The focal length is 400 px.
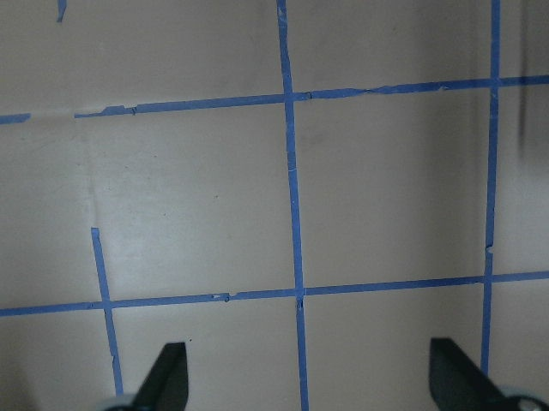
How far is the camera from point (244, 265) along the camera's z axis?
1.636ft

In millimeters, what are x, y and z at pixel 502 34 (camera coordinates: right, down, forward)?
(255, -194, 447)

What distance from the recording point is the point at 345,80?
1.492ft

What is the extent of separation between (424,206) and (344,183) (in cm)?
10.3

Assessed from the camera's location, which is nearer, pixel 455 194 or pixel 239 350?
pixel 455 194

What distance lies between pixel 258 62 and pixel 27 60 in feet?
0.859

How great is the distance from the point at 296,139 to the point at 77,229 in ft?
0.944

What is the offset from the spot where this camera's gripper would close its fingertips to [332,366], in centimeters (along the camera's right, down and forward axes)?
(6.3, 15.6, 36.9)

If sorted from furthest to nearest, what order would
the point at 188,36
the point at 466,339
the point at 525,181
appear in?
the point at 466,339 > the point at 525,181 > the point at 188,36

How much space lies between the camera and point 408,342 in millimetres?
523

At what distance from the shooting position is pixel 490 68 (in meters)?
0.454

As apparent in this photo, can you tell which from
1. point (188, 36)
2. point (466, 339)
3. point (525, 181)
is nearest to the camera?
point (188, 36)

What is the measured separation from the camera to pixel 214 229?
0.488 metres

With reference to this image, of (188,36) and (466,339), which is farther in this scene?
(466,339)

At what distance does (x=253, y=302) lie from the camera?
50.9 cm

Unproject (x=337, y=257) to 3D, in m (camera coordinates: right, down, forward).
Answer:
(0.077, 0.063, 0.498)

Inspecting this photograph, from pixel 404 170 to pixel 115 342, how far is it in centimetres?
42.6

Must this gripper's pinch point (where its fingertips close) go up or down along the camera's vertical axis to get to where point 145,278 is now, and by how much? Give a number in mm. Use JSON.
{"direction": "down", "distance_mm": 33}

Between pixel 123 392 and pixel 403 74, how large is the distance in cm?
53.8

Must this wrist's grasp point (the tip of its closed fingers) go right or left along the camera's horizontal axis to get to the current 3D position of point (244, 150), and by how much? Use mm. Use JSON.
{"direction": "left", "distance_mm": 48}

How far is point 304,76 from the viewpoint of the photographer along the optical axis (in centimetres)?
45.4

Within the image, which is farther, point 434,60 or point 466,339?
point 466,339

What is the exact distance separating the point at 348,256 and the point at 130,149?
0.962 ft

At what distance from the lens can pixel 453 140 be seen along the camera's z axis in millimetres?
470

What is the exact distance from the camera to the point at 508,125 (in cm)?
46.7

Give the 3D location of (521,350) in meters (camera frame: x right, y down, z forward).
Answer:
(0.326, 0.192, 0.527)

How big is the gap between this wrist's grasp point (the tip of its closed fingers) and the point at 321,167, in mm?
334
